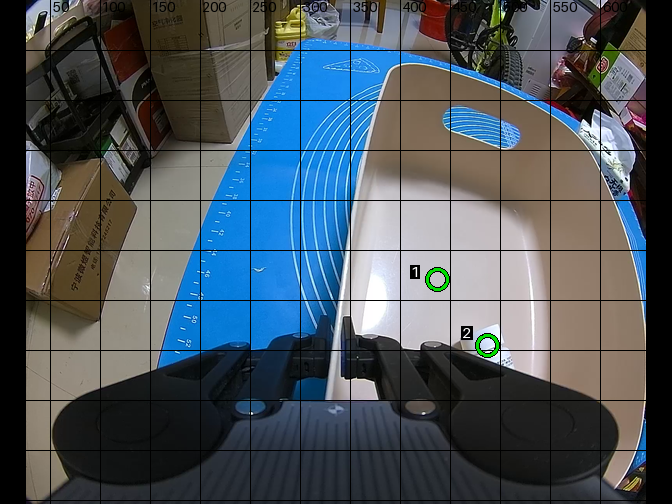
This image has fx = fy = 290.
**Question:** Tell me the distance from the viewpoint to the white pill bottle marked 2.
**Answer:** About 190 millimeters

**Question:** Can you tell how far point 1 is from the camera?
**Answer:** About 239 millimeters

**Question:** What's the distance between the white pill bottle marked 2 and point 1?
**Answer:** About 73 millimeters

